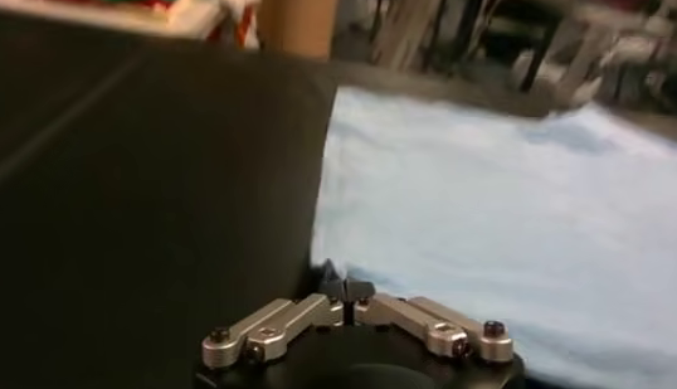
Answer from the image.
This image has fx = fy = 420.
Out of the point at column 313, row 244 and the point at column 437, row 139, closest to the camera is the point at column 313, row 244.
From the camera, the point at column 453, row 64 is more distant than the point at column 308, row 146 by 73.0in.
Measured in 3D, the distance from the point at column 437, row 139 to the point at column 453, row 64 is 78.2in.
